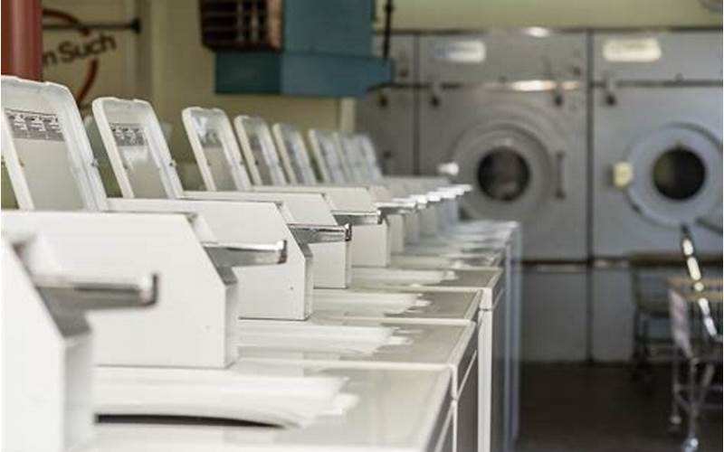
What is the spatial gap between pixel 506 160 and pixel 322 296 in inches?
267

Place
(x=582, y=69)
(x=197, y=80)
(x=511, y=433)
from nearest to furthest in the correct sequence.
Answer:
1. (x=511, y=433)
2. (x=197, y=80)
3. (x=582, y=69)

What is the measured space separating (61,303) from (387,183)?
16.4 feet

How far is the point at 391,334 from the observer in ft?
10.4

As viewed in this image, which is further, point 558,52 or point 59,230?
point 558,52

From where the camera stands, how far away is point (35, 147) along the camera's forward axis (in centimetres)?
326

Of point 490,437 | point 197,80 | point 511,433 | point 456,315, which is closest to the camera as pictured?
point 456,315

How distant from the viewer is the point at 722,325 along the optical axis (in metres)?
8.38

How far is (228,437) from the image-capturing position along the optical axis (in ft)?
6.79

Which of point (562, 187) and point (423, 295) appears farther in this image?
point (562, 187)

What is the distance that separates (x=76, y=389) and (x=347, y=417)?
43cm

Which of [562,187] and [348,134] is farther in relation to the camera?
[562,187]

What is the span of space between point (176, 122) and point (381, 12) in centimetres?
300

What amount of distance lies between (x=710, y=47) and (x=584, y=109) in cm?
101

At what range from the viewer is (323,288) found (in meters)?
4.14

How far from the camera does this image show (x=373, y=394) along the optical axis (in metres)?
2.38

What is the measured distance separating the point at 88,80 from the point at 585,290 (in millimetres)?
3966

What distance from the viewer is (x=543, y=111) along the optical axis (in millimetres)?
10391

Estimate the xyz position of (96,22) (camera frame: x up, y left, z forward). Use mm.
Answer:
(1288, 1676, 8867)

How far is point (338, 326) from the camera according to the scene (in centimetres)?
328

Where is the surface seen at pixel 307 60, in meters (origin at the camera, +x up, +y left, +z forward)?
(0.94, 0.31, 7.95)

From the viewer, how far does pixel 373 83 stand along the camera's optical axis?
881 cm

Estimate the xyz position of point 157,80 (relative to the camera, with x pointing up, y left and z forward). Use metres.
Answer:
(0.88, 1.24, 8.53)
